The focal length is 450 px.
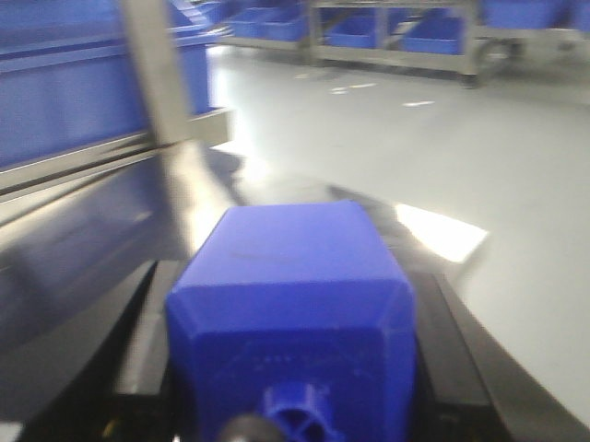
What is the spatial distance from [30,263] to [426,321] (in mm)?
541

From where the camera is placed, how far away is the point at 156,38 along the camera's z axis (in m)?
0.704

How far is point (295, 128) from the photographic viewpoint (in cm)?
258.7

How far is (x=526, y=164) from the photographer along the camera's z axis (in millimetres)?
1942

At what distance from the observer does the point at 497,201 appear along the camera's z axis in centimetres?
175.8

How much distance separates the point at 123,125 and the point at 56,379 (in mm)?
772

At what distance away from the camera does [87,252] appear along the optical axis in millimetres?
554

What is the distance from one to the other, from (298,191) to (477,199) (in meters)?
1.400

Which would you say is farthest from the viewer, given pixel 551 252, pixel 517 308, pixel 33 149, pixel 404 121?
pixel 404 121

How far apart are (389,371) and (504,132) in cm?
239.4

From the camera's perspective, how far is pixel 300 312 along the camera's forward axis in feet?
0.249

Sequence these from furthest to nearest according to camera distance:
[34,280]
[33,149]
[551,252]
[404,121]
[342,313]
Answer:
[404,121] > [551,252] > [33,149] > [34,280] > [342,313]

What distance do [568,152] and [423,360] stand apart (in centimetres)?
226.1

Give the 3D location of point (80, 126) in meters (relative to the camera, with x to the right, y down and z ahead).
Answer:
(-0.332, -0.117, 0.748)

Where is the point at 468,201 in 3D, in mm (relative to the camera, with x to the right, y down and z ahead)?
(733, 13, 1785)

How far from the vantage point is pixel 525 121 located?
88.62 inches

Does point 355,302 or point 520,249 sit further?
point 520,249

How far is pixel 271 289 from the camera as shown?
0.263ft

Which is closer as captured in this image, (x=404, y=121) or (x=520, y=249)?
(x=520, y=249)

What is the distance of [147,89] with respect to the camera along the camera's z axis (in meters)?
0.730

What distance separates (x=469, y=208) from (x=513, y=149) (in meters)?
0.508

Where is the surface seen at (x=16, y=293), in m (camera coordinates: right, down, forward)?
(-0.258, 0.093, 0.440)

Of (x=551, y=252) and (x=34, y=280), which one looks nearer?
(x=34, y=280)
